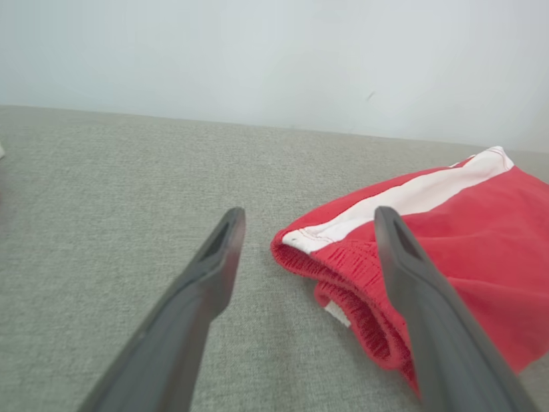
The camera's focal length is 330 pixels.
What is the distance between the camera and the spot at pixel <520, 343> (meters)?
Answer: Close to 0.159 m.
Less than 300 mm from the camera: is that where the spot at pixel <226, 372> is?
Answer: yes
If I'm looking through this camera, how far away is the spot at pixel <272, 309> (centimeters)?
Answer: 18.0 cm from the camera.
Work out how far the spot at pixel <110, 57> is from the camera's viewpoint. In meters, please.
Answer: About 0.447 m from the camera.
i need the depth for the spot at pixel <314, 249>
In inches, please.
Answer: Looks like 6.9 in.
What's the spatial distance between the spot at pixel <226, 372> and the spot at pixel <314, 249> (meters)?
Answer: I get 0.075 m.
